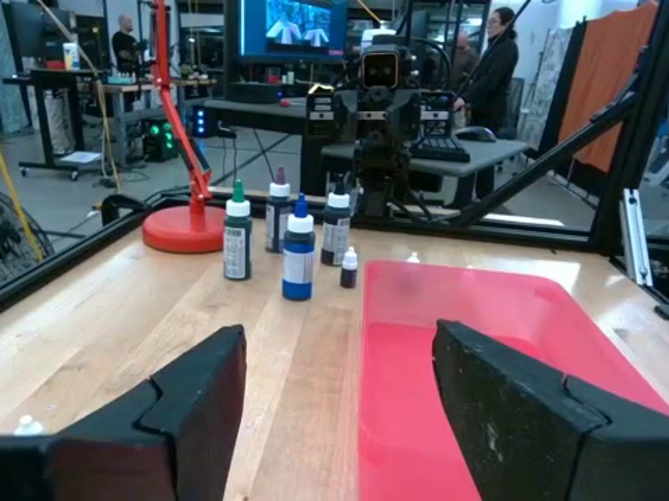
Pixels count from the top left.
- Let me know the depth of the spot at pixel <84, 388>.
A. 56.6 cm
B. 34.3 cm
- B
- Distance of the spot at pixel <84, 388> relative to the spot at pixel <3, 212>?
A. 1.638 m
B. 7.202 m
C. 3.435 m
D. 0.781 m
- A
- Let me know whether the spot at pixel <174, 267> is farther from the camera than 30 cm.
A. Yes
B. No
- A
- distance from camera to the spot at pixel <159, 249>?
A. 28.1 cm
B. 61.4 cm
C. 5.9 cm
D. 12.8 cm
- B
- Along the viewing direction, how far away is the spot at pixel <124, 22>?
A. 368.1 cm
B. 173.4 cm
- A
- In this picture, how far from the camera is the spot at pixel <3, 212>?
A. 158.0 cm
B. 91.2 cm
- A
